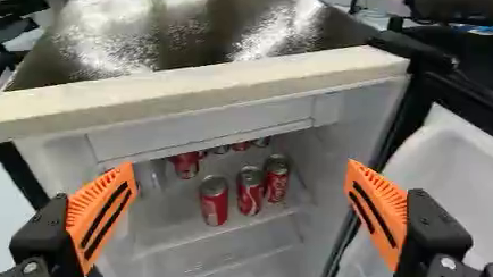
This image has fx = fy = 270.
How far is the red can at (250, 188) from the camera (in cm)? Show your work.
Real size ≈ 10.3 cm
Opposite edges: (250, 166), (250, 215)
Size in the image = 215 - 166 = 49 px
Depth = focal length * real size / size in the image = 270 * 10.3 / 49 = 56.8 cm
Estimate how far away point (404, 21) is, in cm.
137.0
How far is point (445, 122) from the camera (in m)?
0.284
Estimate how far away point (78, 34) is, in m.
0.369
